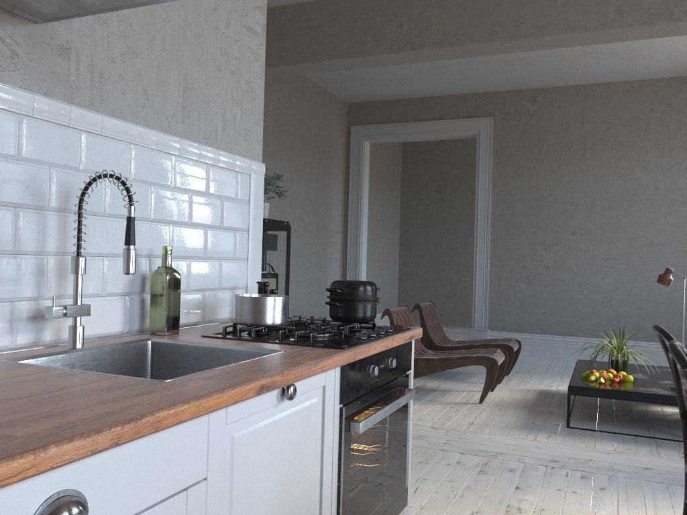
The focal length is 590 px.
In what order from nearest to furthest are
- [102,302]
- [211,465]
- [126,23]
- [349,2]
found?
[211,465]
[102,302]
[126,23]
[349,2]

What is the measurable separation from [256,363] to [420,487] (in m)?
1.82

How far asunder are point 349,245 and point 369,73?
234 centimetres

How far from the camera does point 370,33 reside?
4.82m

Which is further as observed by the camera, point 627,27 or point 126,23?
point 627,27

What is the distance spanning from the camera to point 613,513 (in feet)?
8.82

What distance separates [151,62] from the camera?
1.99 meters

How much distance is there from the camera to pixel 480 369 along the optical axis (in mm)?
6290

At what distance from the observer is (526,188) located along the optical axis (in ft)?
24.0

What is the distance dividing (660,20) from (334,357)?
3717mm

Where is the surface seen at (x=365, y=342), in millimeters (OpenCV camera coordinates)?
(-10, 262, 1823)

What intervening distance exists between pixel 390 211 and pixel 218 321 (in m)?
7.81

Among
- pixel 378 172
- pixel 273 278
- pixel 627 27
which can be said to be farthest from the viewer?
pixel 378 172

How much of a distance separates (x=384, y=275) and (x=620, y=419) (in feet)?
18.6

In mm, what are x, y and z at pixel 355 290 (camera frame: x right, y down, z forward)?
(-48, 113, 2058)

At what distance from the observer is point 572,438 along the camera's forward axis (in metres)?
3.86

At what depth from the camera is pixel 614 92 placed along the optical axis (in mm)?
6953

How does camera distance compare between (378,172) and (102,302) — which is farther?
(378,172)

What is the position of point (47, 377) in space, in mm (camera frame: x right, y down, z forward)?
(-638, 239, 1177)

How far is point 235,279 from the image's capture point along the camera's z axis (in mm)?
2391

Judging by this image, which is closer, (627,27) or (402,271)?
(627,27)

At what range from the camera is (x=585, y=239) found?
23.1ft

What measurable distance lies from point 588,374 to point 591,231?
305cm
